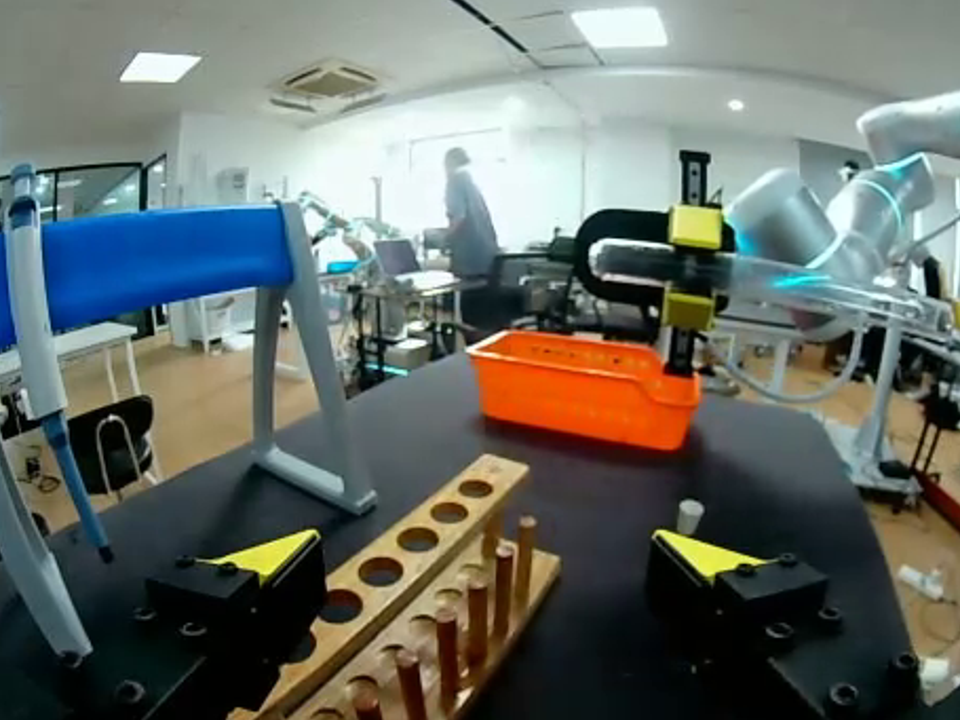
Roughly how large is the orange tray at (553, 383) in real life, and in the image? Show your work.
True span ~ 27.6 cm
Edge pixels: (473, 363), (694, 407)
Span in pixels = sqrt((694 - 473)**2 + (407 - 363)**2) = 225 px
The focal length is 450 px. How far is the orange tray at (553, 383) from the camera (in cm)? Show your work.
Distance from the camera = focal length * true span / span in pixels = 450 * 27.6 / 225 = 55.2 cm
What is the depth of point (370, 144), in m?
5.52
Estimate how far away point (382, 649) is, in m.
0.22
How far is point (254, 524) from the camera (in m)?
0.35
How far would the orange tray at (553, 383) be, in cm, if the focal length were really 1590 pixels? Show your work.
Distance from the camera = focal length * true span / span in pixels = 1590 * 27.6 / 225 = 195.0 cm
